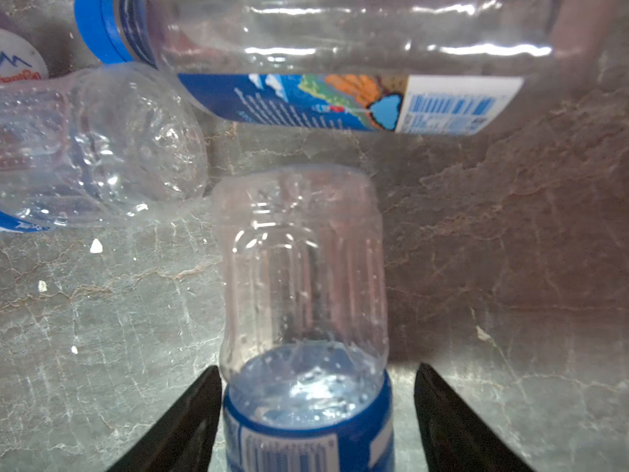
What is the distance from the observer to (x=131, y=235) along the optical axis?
0.16 metres

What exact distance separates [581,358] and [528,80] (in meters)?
0.12

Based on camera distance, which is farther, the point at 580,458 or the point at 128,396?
the point at 128,396

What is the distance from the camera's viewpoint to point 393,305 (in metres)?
0.13

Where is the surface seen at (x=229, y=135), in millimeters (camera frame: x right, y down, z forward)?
(-46, -51, 144)

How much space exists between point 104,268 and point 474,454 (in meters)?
0.19

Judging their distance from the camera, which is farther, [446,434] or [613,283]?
[613,283]

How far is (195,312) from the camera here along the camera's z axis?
0.498 ft

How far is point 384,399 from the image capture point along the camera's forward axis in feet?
0.30

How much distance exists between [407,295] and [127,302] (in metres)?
0.16

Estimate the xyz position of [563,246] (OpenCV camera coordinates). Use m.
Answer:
(0.111, 0.004, 0.118)

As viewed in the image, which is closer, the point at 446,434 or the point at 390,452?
the point at 446,434

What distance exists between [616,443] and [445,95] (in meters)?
0.16

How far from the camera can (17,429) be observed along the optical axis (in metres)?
0.18

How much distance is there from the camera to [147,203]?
0.345 feet

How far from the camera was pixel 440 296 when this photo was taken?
12.8cm

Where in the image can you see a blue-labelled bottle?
(304, 277)

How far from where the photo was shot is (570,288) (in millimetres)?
118
